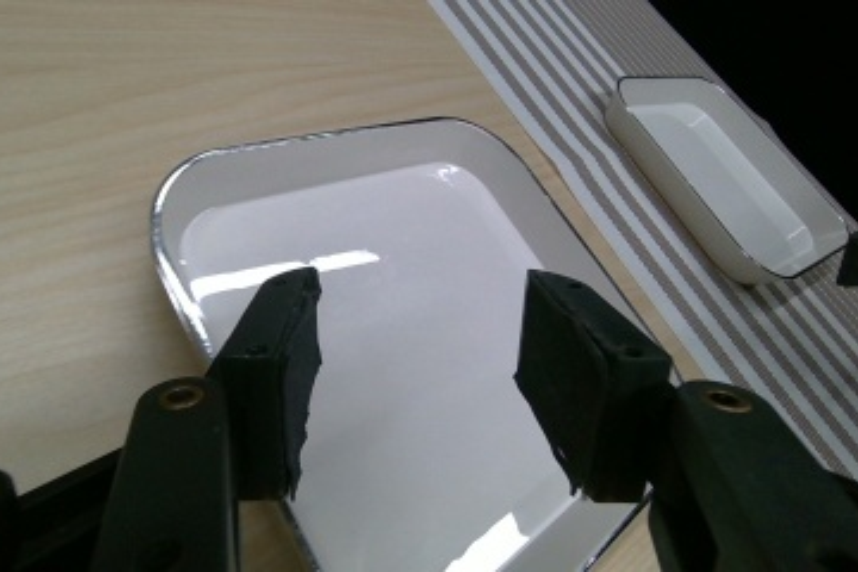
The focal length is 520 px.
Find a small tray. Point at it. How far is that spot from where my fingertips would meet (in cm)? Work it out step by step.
Where the fingertips would meet: pixel (423, 320), depth ≈ 11.4 cm
Small tray: pixel (728, 179), depth ≈ 35.2 cm
Forward = object depth - fingertip depth = 35.2 - 11.4 = 23.8 cm
Right of the fingertips ≈ 23.0 cm
Down from the fingertips ≈ -8.0 cm
Straight-line distance = sqrt(forward^2 + right^2 + down^2) = sqrt(23.8^2 + 23.0^2 + (-8.0)^2) = 34.1 cm
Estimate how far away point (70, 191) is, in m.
0.159
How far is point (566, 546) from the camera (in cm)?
15.2
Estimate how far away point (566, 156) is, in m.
0.284
